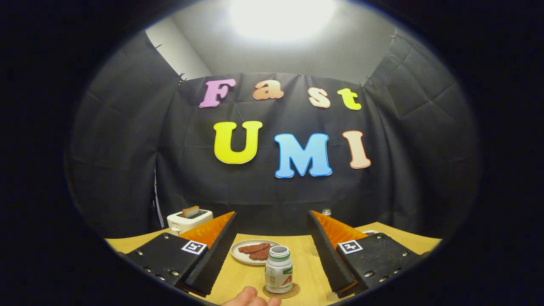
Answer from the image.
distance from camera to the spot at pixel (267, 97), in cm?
Estimated at 82 cm.
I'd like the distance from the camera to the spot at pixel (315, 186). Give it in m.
0.73 m.
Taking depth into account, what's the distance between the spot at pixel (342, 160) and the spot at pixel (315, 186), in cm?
Looks like 25 cm.
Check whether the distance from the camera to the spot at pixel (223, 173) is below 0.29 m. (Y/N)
N
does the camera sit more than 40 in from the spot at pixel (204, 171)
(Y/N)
N
